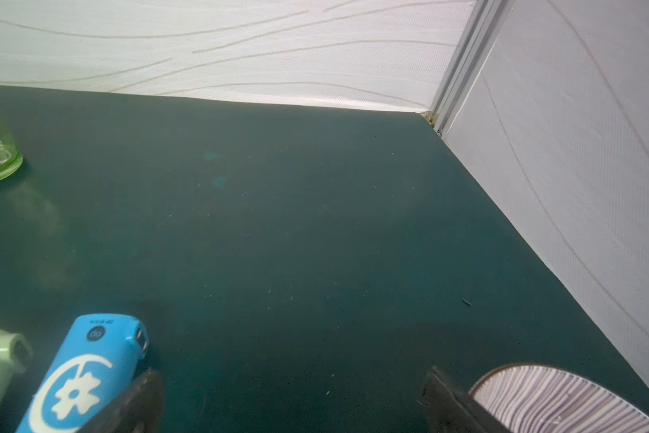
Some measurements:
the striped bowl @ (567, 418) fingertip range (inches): 5.3
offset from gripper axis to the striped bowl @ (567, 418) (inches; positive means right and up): 5.0, -1.5
